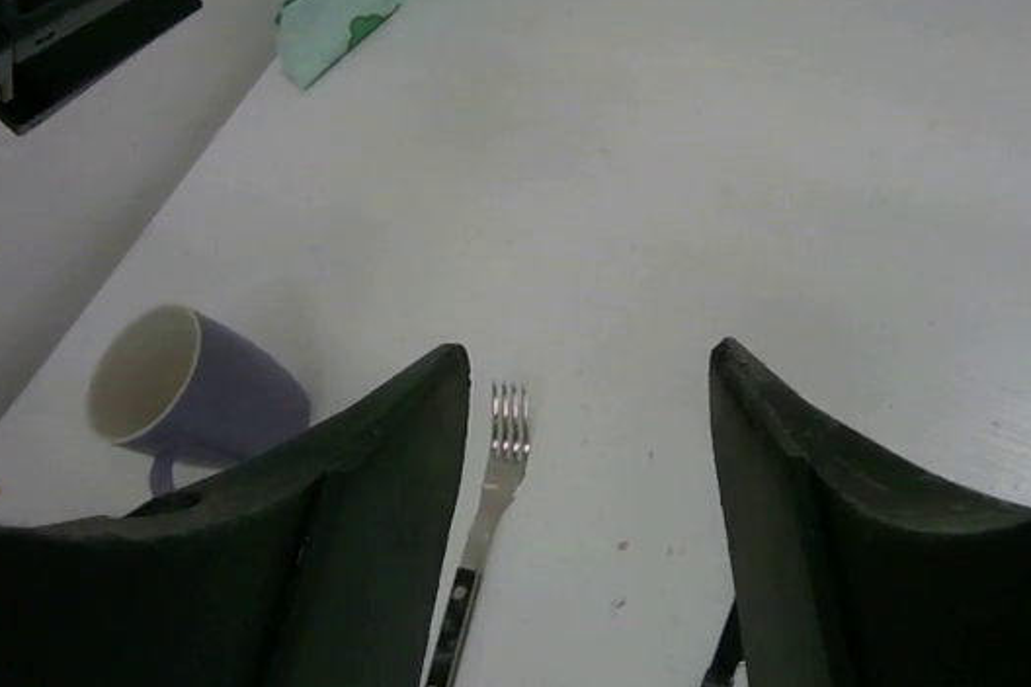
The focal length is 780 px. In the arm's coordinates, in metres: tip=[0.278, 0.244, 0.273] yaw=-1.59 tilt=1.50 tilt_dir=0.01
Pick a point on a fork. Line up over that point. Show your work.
Fork: pixel (485, 510)
Going straight down, the gripper lands at: (811, 608)
Gap right in the image: about -0.166 m
Gap up in the image: about 0.063 m
Image right, in the arm's axes = (cos(yaw), sin(yaw)) = (cos(-1.59), sin(-1.59)) = (-0.019, -1.000)
Image up, in the arm's axes = (-sin(yaw), cos(yaw)) = (1.000, -0.019)
Move = gap right * image right + gap up * image up = -0.166 * (-0.019, -1.000) + 0.063 * (1.000, -0.019) = (0.066, 0.165) m
Goal = tip + move = (0.278, 0.244) + (0.066, 0.165) = (0.344, 0.409) m
Distance to move = sqrt(0.066^2 + 0.165^2) = 0.178 m
Lined up before the move (within 0.02 m)? 0.178 >= 0.02, so no
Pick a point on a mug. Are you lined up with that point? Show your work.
Mug: pixel (192, 381)
Going straight down, the gripper lands at: (811, 608)
Gap right in the image: about -0.288 m
Gap up in the image: about 0.113 m
Image right, in the arm's axes = (cos(yaw), sin(yaw)) = (cos(-1.59), sin(-1.59)) = (-0.019, -1.000)
Image up, in the arm's axes = (-sin(yaw), cos(yaw)) = (1.000, -0.019)
Move = gap right * image right + gap up * image up = -0.288 * (-0.019, -1.000) + 0.113 * (1.000, -0.019) = (0.118, 0.286) m
Goal = tip + move = (0.278, 0.244) + (0.118, 0.286) = (0.396, 0.530) m
Distance to move = sqrt(0.118^2 + 0.286^2) = 0.309 m
Lined up (within 0.02 m)? 0.309 >= 0.02, so no
